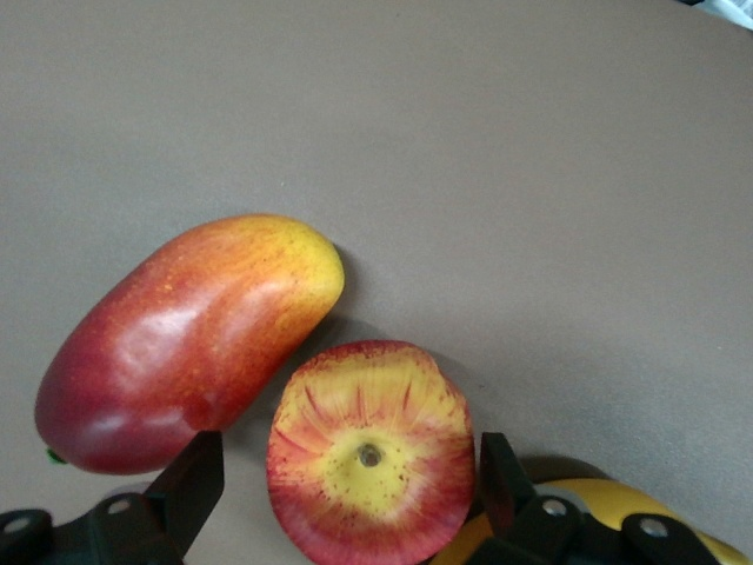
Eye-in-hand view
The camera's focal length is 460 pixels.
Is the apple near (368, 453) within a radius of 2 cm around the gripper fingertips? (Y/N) N
